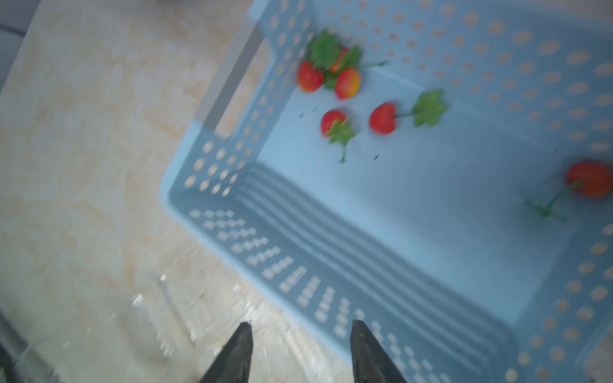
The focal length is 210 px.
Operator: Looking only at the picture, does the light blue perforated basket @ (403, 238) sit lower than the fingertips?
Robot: No.
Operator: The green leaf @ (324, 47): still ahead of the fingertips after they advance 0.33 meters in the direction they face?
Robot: No.
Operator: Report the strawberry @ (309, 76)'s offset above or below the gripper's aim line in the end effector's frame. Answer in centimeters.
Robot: 9.4 centimeters up.
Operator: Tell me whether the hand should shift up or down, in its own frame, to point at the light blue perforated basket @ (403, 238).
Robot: Down.
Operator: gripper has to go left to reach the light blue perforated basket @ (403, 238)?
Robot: No.
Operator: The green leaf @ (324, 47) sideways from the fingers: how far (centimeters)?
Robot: 1.8 centimeters to the right.
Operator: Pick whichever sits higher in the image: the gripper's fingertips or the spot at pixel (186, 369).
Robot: The gripper's fingertips.
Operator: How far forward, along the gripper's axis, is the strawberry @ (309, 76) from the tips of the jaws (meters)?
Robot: Approximately 0.170 meters.
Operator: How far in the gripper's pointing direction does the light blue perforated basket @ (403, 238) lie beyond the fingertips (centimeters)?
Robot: Approximately 9.5 centimeters.
